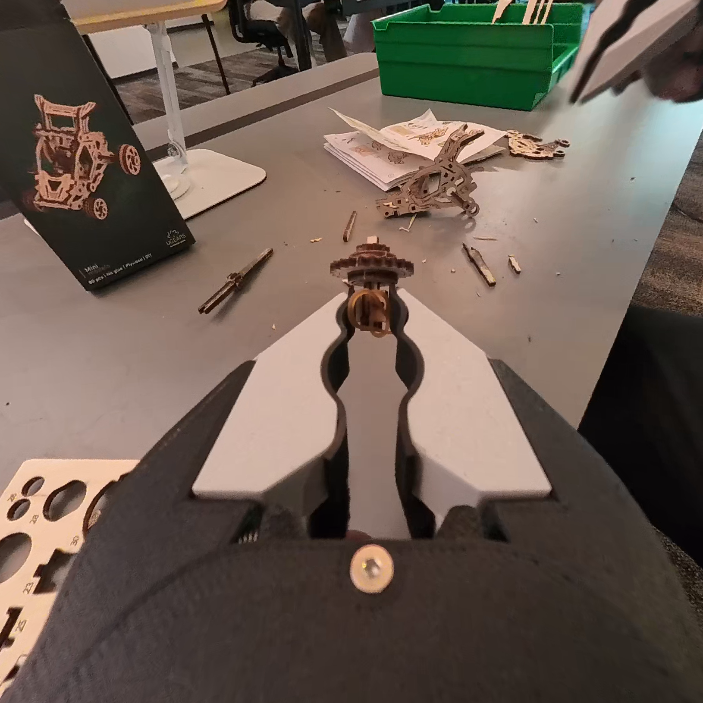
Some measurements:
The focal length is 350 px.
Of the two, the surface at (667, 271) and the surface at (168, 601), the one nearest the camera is the surface at (168, 601).
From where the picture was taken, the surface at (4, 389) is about 246 mm away.
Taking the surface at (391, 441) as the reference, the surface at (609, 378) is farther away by 93 mm.
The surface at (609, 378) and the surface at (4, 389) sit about 450 mm from each other.
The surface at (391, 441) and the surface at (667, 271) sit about 1556 mm from each other.
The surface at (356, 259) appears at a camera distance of 130 mm.
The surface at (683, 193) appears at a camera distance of 1515 mm.
